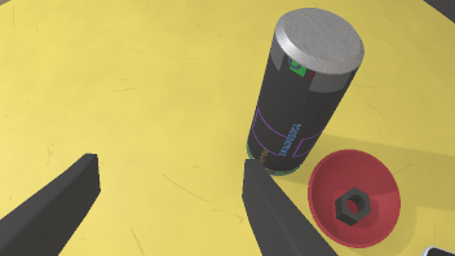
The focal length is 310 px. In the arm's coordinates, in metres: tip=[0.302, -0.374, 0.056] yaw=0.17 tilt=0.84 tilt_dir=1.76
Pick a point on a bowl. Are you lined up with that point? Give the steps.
Bowl: pixel (348, 176)
Spot straight below the gripper: (180, 231)
Gap right in the picture ≈ 0.142 m
Gap up in the picture ≈ 0.040 m
Picture right, in the arm's axes = (cos(yaw), sin(yaw)) = (cos(0.17), sin(0.17)) = (0.986, 0.169)
Picture up, in the arm's axes = (-sin(yaw), cos(yaw)) = (-0.169, 0.986)
Move = gap right × picture right + gap up × picture up = 0.142 × (0.986, 0.169) + 0.040 × (-0.169, 0.986) = (0.133, 0.063) m
New position = tip + move = (0.302, -0.374) + (0.133, 0.063) = (0.435, -0.311) m
Distance to move = √(0.133² + 0.063²) = 0.147 m
Lined up (within 0.02 m)? 0.147 ≥ 0.02, so no
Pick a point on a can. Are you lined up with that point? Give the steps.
Can: pixel (301, 85)
Spot straight below the gripper: (180, 231)
Gap right in the picture ≈ 0.067 m
Gap up in the picture ≈ 0.047 m
Picture right, in the arm's axes = (cos(yaw), sin(yaw)) = (cos(0.17), sin(0.17)) = (0.986, 0.169)
Picture up, in the arm's axes = (-sin(yaw), cos(yaw)) = (-0.169, 0.986)
Move = gap right × picture right + gap up × picture up = 0.067 × (0.986, 0.169) + 0.047 × (-0.169, 0.986) = (0.058, 0.058) m
New position = tip + move = (0.302, -0.374) + (0.058, 0.058) = (0.360, -0.316) m
Distance to move = √(0.058² + 0.058²) = 0.082 m
Lined up (within 0.02 m)? 0.082 ≥ 0.02, so no
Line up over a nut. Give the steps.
Nut: pixel (359, 203)
Spot straight below the gripper: (180, 231)
Gap right in the picture ≈ 0.145 m
Gap up in the picture ≈ 0.012 m
Picture right, in the arm's axes = (cos(yaw), sin(yaw)) = (cos(0.17), sin(0.17)) = (0.986, 0.169)
Picture up, in the arm's axes = (-sin(yaw), cos(yaw)) = (-0.169, 0.986)
Move = gap right × picture right + gap up × picture up = 0.145 × (0.986, 0.169) + 0.012 × (-0.169, 0.986) = (0.141, 0.036) m
New position = tip + move = (0.302, -0.374) + (0.141, 0.036) = (0.443, -0.338) m
Distance to move = √(0.141² + 0.036²) = 0.146 m
Lined up already (within 0.02 m)? 0.146 ≥ 0.02, so no
